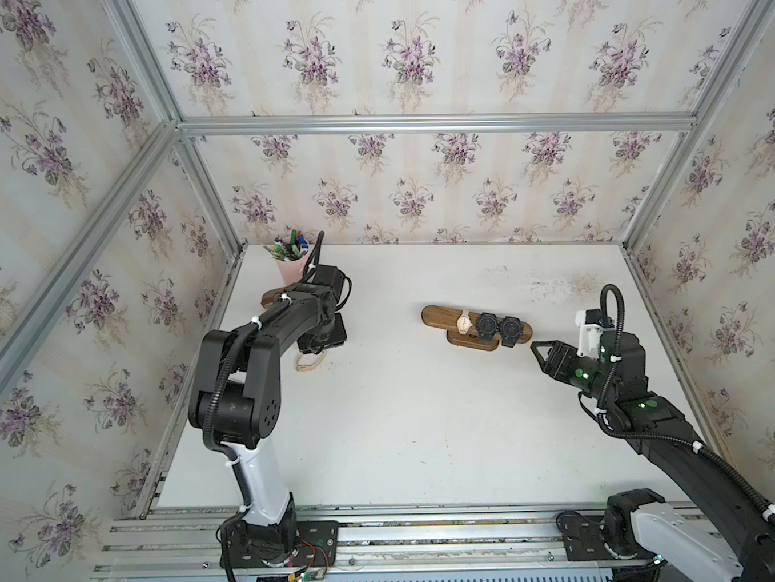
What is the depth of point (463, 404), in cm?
91.2
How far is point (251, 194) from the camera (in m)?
1.12
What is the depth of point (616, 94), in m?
0.94
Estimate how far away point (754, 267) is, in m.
0.84
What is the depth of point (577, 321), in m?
0.77
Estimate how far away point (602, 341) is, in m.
0.66
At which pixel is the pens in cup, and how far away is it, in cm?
(292, 250), 103.4 cm
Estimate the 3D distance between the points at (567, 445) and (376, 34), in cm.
93.0
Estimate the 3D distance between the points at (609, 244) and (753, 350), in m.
0.49
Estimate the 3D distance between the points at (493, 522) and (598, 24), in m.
0.99
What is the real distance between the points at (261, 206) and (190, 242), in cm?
20.6
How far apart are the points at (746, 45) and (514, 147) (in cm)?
48.3
